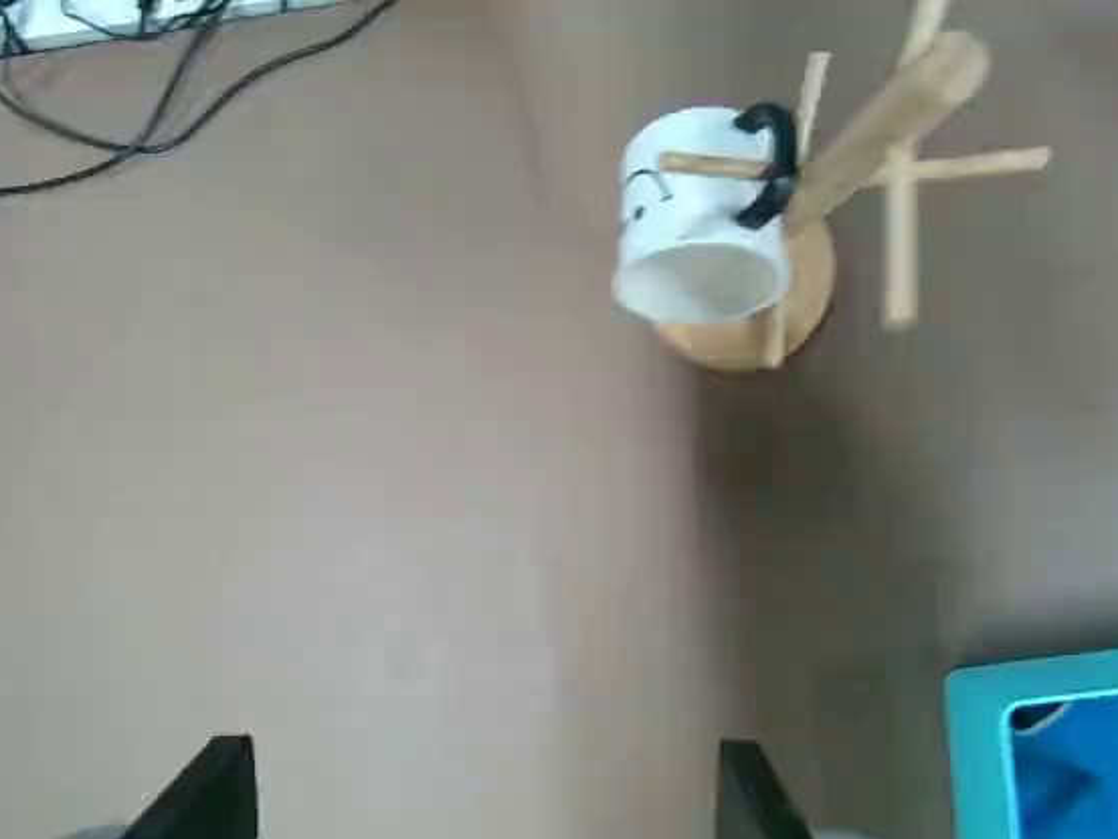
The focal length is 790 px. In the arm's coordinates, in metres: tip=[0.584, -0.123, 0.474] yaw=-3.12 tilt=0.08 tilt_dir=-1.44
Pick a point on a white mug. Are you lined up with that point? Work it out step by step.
White mug: at (702, 231)
Going straight down, the gripper lands at: (538, 530)
Error right in the image ≈ 0.089 m
Error up in the image ≈ 0.172 m
Image right, in the arm's axes = (cos(yaw), sin(yaw)) = (cos(-3.12), sin(-3.12)) = (-1.000, -0.022)
Image up, in the arm's axes = (-sin(yaw), cos(yaw)) = (0.022, -1.000)
Move = error right · image right + error up · image up = 0.089 · (-1.000, -0.022) + 0.172 · (0.022, -1.000) = (-0.085, -0.174) m
Goal = tip + move = (0.584, -0.123) + (-0.085, -0.174) = (0.499, -0.297) m
Distance to move = √((-0.085)² + (-0.174)²) = 0.194 m
Lined up (within 0.02 m)? 0.194 ≥ 0.02, so no
